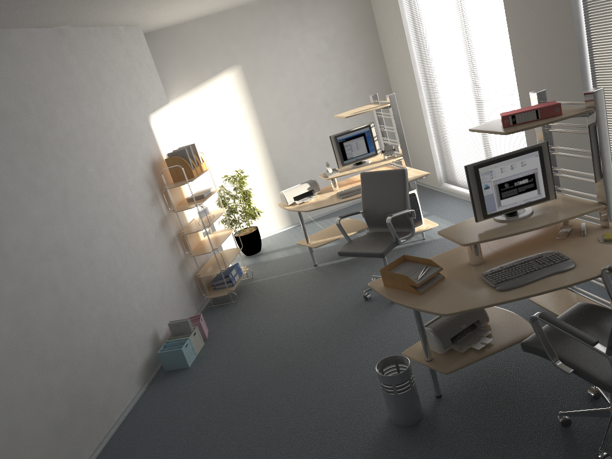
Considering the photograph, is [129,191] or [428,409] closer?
[428,409]

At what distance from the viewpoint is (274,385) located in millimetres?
3988

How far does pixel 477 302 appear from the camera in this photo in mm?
2839

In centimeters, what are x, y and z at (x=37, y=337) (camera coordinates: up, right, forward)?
(-72, -180, 355)

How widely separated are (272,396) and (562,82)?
3.39 m

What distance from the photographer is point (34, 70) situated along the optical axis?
4054 mm

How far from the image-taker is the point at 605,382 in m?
2.36

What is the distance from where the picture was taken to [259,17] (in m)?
6.82

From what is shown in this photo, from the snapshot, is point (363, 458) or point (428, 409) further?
point (428, 409)

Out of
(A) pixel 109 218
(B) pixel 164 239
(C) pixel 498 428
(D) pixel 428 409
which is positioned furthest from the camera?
(B) pixel 164 239

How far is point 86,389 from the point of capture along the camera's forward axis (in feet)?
12.8

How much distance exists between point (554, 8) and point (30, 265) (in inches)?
170

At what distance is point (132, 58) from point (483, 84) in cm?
364

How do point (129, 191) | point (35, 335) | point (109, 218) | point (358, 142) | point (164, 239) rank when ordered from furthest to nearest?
point (358, 142) > point (164, 239) > point (129, 191) > point (109, 218) > point (35, 335)

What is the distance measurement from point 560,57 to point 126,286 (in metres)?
4.07

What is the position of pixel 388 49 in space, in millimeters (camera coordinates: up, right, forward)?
(2423, 1117, 7151)

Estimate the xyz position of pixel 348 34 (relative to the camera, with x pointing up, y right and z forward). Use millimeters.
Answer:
(2632, 570, 7171)

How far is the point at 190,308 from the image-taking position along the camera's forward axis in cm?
553

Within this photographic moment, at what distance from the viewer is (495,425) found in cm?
298

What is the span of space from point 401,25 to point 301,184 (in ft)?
8.07

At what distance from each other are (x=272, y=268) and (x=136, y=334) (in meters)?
2.07

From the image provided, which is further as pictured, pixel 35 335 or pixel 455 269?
pixel 35 335

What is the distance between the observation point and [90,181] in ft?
14.5
